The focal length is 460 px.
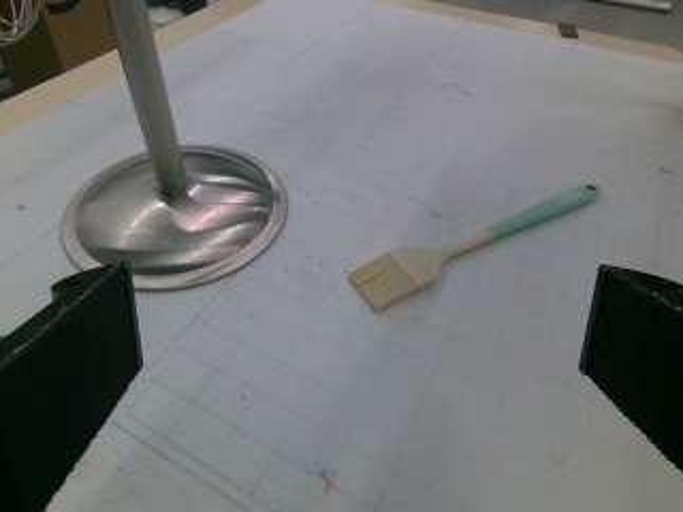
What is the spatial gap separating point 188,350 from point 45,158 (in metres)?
0.22

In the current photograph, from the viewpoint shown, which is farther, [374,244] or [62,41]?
[62,41]

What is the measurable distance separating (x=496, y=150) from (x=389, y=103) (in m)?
0.11

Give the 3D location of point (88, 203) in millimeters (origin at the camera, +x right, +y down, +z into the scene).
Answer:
(-172, -35, 303)

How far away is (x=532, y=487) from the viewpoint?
0.20 metres

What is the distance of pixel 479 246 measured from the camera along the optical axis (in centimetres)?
30.1

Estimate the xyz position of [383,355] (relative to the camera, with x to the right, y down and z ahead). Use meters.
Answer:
(0.021, 0.051, 0.241)

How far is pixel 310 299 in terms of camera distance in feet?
0.86

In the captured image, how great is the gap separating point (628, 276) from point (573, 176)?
305mm

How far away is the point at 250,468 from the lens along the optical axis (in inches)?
7.77

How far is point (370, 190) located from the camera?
0.34 metres

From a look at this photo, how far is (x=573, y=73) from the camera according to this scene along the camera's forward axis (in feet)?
1.61

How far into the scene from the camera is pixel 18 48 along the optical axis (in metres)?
1.48

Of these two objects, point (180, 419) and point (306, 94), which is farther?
point (306, 94)

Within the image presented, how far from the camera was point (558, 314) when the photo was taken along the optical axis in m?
0.27

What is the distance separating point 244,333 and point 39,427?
0.603 ft

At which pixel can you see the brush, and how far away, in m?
(457,250), 0.293 m

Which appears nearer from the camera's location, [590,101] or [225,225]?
[225,225]
